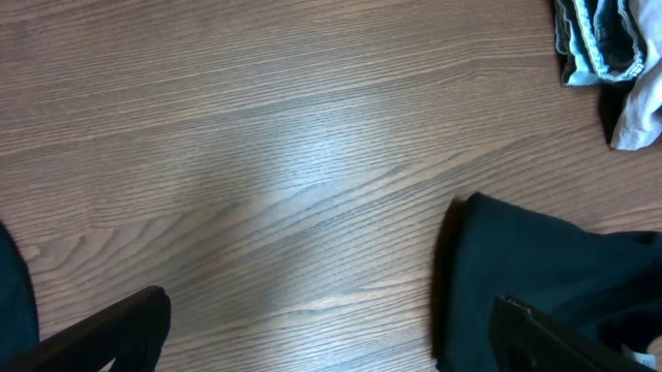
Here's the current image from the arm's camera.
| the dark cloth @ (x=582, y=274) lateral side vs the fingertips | right |
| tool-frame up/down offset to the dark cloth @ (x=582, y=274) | down 6.1 inches |
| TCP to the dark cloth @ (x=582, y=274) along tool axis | 7.6 inches |
